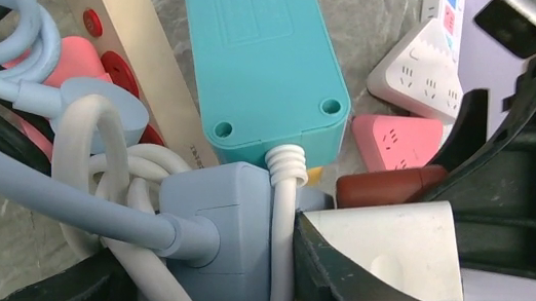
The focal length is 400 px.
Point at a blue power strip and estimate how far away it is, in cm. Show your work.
Position in the image: (271, 86)
Endpoints: (193, 52), (327, 34)
Size in pixels = √((327 − 193)² + (52 − 34)²) = 135 px
Actual size ≈ 5.0 cm
Distance = focal length × actual size / size in pixels = 400 × 5.0 / 135 = 14.8 cm
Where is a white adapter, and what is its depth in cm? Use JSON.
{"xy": [415, 77], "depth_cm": 47.2}
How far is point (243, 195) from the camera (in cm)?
11.7
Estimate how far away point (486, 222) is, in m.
0.185
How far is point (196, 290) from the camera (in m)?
0.114
